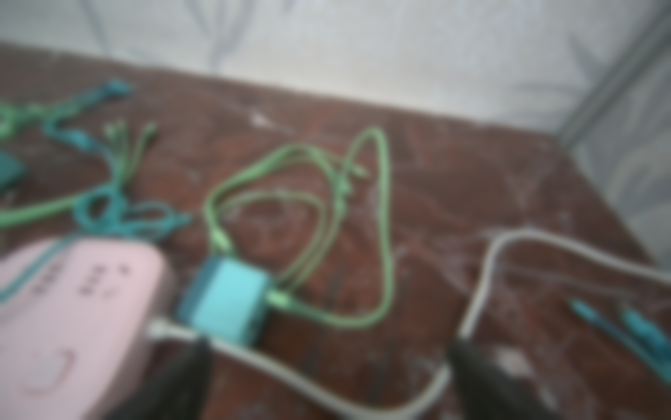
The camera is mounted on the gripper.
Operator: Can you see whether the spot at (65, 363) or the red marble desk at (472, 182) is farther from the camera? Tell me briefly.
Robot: The red marble desk at (472, 182).
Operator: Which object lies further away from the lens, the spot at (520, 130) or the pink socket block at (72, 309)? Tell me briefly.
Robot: The spot at (520, 130) is farther.
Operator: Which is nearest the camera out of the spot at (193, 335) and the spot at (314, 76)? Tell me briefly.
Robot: The spot at (193, 335), by the look of it.
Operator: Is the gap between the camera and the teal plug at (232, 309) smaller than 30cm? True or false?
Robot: True
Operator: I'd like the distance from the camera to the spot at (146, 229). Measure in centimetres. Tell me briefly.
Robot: 20.3cm or so.
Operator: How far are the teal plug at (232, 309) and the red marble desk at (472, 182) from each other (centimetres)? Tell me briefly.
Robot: That's roughly 28.2cm.
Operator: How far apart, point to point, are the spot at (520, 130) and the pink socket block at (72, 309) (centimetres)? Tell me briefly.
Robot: My estimate is 53.3cm.
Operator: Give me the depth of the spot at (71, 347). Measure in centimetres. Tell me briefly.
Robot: About 12.0cm.
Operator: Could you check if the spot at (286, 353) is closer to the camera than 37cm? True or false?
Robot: True
